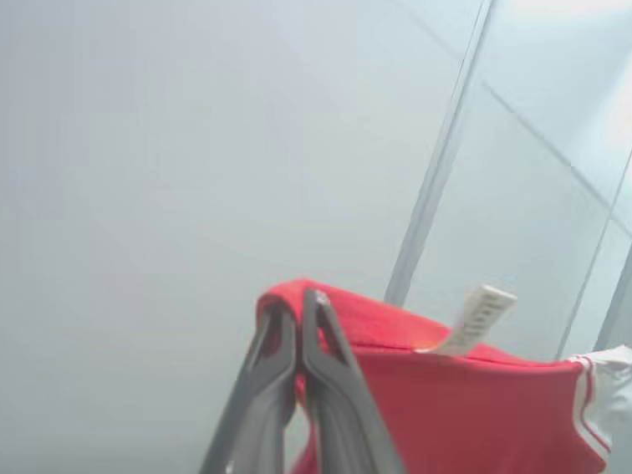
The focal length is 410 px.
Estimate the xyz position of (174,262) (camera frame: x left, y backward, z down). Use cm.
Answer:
(20.0, -57.1, 3.7)

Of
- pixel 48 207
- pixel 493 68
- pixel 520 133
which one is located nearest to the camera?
pixel 48 207

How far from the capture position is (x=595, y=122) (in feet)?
3.919

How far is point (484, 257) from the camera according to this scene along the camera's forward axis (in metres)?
1.016

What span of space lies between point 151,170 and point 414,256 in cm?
55.0

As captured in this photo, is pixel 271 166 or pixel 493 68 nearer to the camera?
pixel 271 166

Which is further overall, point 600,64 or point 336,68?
point 600,64

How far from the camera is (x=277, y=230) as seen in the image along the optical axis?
0.663 m

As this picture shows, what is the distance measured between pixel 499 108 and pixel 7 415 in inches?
40.88

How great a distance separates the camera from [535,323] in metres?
1.254

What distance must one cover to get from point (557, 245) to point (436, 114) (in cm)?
67.0

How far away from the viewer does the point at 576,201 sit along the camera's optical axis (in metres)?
1.231

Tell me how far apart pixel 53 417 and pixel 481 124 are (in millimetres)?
935

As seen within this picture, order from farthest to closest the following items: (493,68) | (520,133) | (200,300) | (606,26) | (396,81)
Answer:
1. (606,26)
2. (520,133)
3. (493,68)
4. (396,81)
5. (200,300)

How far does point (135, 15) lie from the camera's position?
47.9 cm

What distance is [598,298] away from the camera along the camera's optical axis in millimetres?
1353

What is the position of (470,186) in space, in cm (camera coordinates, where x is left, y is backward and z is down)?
(-33.7, -92.4, -10.9)

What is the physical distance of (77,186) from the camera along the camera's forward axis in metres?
0.480

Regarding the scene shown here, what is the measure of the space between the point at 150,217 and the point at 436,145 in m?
0.572

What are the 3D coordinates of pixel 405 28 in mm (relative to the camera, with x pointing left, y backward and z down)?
(-152, -731, -355)

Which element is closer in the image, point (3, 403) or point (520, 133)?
point (3, 403)

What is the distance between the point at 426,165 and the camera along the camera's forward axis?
0.840m

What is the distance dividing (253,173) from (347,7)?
11.59 inches
